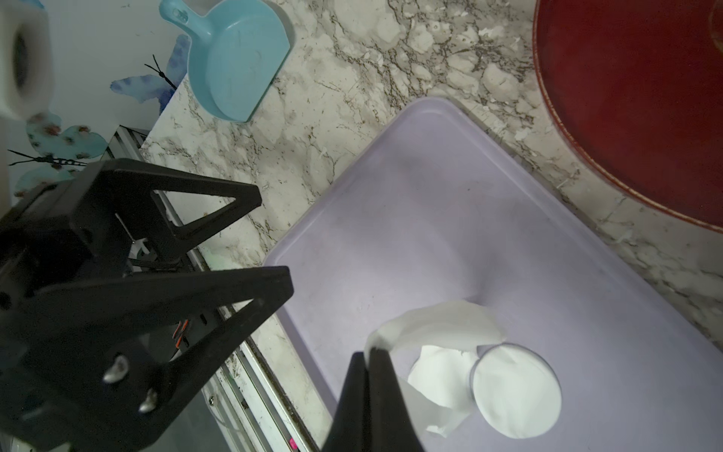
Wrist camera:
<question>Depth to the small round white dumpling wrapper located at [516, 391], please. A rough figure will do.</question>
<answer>20 cm</answer>
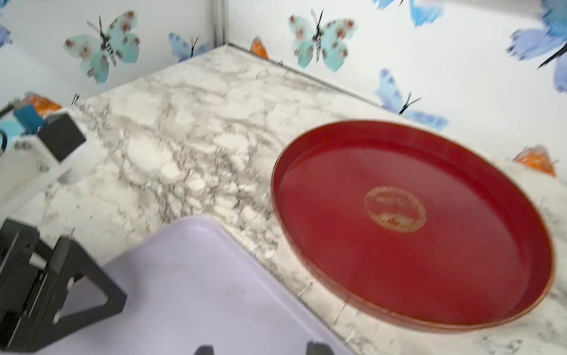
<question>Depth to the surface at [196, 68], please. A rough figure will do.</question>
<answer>66 cm</answer>
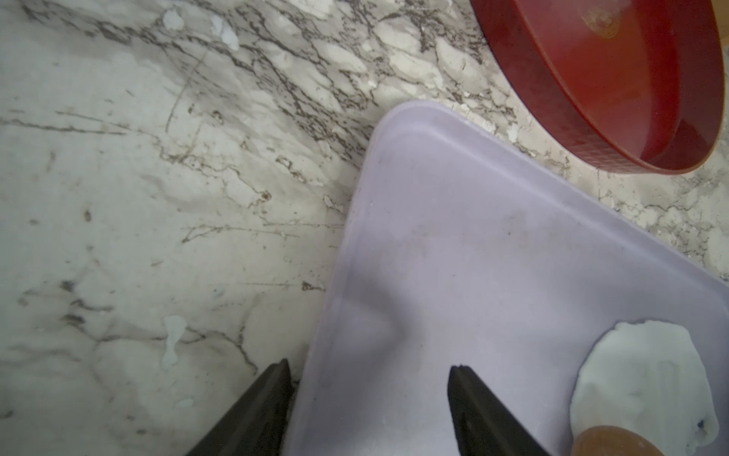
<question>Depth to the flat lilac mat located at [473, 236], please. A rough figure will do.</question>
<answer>14 cm</answer>
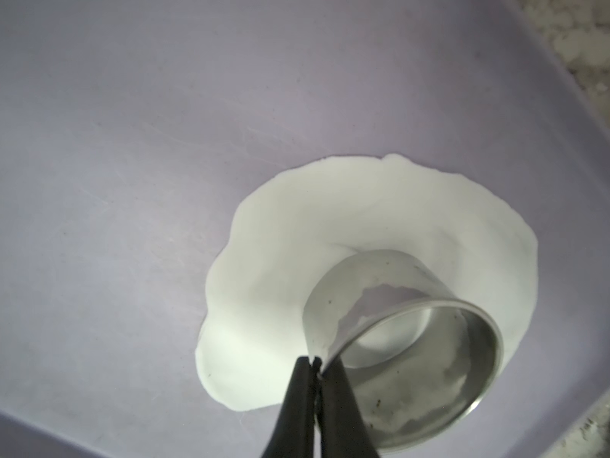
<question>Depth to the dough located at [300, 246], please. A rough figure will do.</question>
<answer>12 cm</answer>
